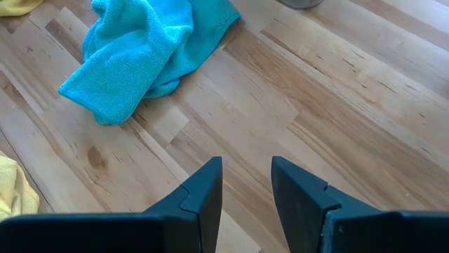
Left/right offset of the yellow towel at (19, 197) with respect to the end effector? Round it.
25 centimetres to the left or so.
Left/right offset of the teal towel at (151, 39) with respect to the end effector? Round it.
9 centimetres to the left or so.
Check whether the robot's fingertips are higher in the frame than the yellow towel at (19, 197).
Yes.
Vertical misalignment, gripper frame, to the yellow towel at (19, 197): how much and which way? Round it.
Nudge it 11 centimetres down.
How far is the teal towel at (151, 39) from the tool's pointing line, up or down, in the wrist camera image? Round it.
Looks like 6 centimetres up.
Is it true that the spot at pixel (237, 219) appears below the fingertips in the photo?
Yes.
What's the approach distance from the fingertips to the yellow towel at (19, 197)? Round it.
12 centimetres forward.
